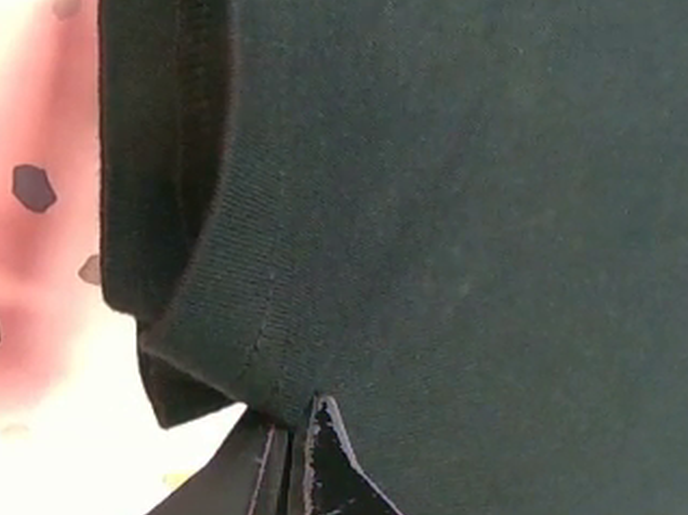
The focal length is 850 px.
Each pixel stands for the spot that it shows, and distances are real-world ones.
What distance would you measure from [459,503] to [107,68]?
0.128 metres

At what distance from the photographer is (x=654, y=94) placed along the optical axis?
0.647ft

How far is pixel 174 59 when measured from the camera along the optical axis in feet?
0.530

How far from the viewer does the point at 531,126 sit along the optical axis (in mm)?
189

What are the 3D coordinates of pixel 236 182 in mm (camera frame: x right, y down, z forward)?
(-20, -14, 161)

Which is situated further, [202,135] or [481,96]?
[481,96]

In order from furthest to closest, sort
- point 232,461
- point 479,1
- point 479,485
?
1. point 479,485
2. point 479,1
3. point 232,461

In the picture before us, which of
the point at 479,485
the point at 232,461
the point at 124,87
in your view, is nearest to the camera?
the point at 232,461

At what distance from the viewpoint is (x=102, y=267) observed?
162 millimetres

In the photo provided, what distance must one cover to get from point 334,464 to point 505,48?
110 mm

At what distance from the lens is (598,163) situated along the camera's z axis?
19.7 centimetres

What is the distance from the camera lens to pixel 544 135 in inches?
7.52

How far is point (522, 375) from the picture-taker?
0.661ft

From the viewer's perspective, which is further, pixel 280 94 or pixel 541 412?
pixel 541 412

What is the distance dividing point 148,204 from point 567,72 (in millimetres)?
97

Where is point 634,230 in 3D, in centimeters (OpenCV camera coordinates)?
(7.0, -0.6, 20.4)

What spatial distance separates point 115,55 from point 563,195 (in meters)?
0.104

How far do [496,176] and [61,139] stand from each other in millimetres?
93

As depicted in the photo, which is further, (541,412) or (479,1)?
(541,412)

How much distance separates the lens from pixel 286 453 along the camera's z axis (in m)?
0.116

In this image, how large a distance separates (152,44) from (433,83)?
0.192ft

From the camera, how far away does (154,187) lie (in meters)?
0.162

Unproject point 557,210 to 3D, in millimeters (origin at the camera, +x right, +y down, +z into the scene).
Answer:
(49, -11, 196)
